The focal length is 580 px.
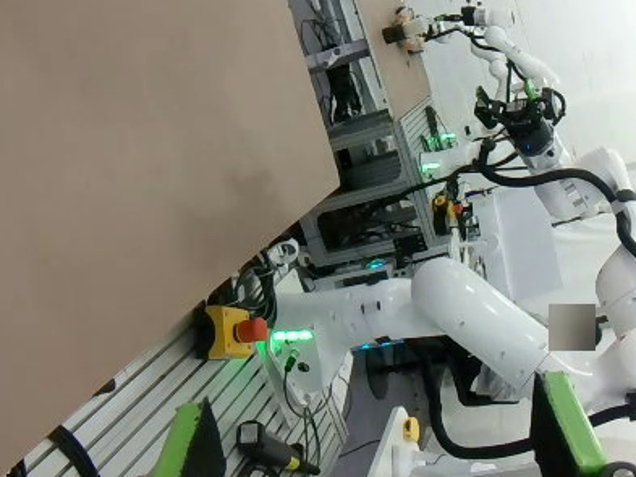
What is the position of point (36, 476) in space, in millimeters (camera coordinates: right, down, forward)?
(-309, 255, 550)

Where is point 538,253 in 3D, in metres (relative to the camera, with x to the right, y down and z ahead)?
(0.969, 0.065, 2.455)

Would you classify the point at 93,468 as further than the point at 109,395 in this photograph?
No

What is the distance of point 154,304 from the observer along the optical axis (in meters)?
0.604

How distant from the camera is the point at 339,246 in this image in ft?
10.885

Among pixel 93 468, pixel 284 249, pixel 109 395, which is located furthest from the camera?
pixel 284 249

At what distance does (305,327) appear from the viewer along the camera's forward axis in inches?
41.07

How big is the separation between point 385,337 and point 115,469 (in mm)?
521

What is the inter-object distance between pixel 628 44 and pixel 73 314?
14.035ft

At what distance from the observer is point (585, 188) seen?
3.398 feet

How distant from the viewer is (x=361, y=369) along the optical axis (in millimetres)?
3709

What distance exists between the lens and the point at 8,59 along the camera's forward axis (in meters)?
0.467

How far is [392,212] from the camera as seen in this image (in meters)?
3.147

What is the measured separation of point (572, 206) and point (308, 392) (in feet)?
2.050

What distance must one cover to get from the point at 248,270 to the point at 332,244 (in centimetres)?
228.4

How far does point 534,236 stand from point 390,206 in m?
0.913

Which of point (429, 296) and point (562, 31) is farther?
point (562, 31)

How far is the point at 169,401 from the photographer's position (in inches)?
31.07

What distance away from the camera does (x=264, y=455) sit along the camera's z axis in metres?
0.924

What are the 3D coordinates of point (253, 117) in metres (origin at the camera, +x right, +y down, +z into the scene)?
(-0.103, -0.190, 0.903)

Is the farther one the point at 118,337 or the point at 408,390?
the point at 408,390

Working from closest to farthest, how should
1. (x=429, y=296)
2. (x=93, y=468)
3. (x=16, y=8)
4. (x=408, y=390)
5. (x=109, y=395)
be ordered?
(x=16, y=8) < (x=93, y=468) < (x=109, y=395) < (x=429, y=296) < (x=408, y=390)

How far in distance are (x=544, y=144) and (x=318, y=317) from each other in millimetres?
522
